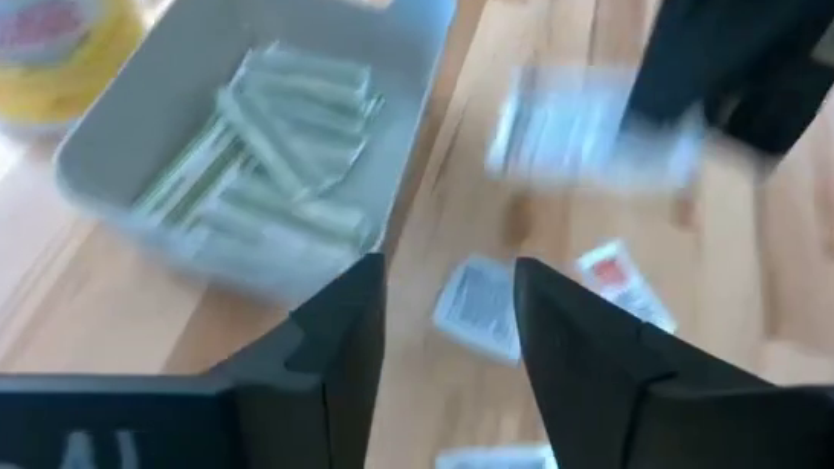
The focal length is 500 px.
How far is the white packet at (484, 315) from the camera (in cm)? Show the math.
Physical size ≈ 5.2 cm
Edges: (470, 348), (507, 267)
Apparent size = √((507 - 470)² + (348 - 267)²) = 89 px
Distance from the camera = focal length · physical size / apparent size = 500 · 5.2 / 89 = 29.2 cm
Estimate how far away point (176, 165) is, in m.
0.272
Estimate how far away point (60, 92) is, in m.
0.266
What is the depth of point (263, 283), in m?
0.240
